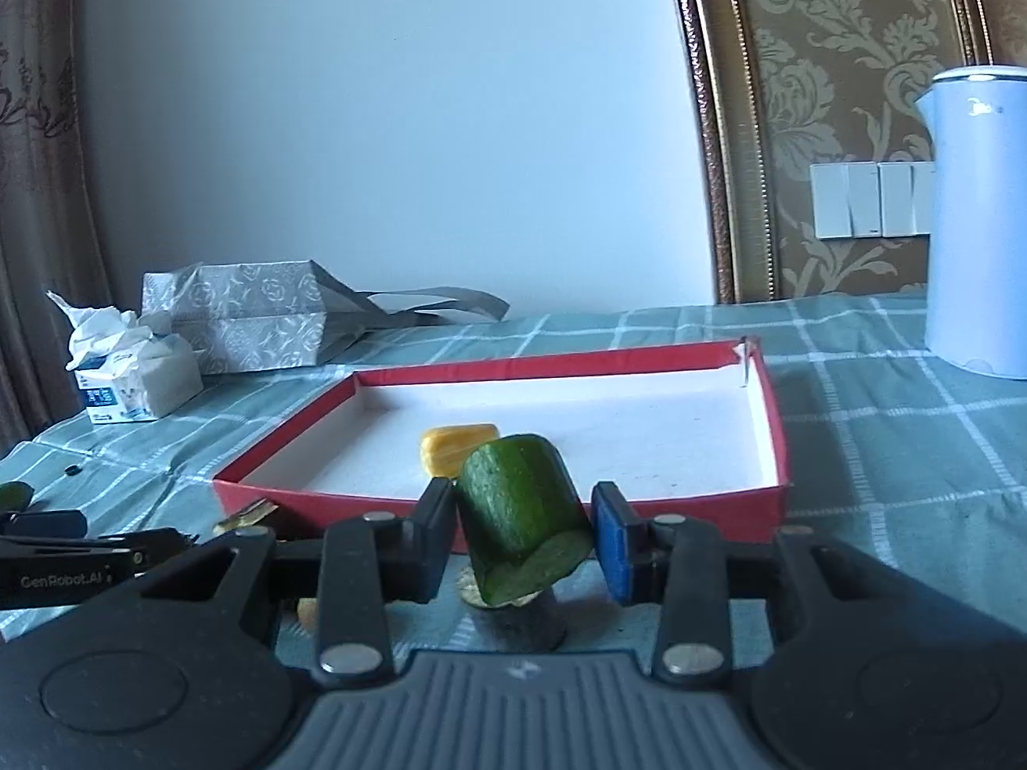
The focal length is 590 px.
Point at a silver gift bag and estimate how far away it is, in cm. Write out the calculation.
Position in the image: (245, 316)
Edge pixels: (323, 269), (327, 360)
Apparent size = √((327 - 323)² + (360 - 269)²) = 91 px
Real size ≈ 9.7 cm
Depth = focal length · real size / apparent size = 590 · 9.7 / 91 = 62.9 cm
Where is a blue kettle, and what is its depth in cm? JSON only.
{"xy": [1014, 281], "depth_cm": 30.7}
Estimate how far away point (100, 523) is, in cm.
33.1
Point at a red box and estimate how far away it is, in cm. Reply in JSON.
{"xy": [684, 426], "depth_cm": 35.5}
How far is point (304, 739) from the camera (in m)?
0.043
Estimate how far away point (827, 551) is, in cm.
7.7
